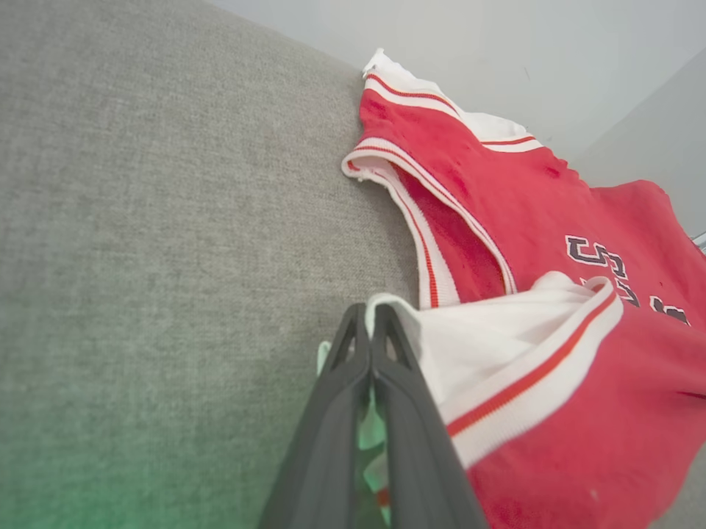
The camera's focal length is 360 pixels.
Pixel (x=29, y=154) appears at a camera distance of 99 millimetres.
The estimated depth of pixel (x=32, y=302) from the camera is 81 millimetres.
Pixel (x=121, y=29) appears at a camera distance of 146 millimetres.
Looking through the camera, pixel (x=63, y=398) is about 75 millimetres away.
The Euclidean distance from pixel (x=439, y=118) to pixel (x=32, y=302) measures 192 millimetres.
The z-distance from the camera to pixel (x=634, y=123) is 586 millimetres.
